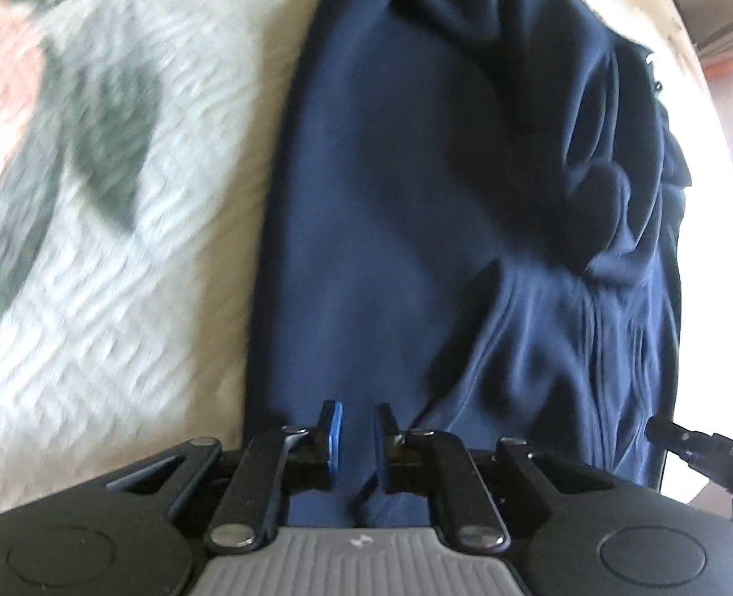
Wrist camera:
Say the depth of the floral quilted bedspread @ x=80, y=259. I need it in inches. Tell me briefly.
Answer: Around 5.5 in.
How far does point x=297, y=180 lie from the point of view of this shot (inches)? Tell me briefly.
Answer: About 7.0 in.
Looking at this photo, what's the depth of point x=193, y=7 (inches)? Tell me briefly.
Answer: 6.5 in from the camera.
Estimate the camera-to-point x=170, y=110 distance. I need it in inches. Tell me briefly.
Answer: 6.3 in, roughly.
